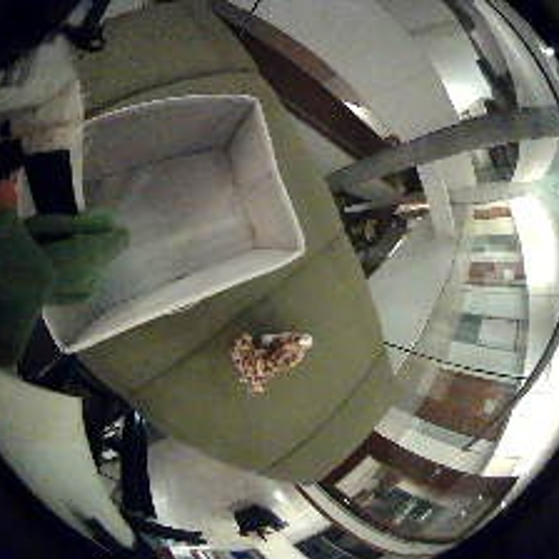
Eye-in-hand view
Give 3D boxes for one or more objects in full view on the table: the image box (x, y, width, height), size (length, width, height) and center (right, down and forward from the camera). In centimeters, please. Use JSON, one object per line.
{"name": "giraffe plush toy", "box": [230, 332, 82, 62], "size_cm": [15.9, 11.5, 10.9], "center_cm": [-2.5, 14.5, 38.9]}

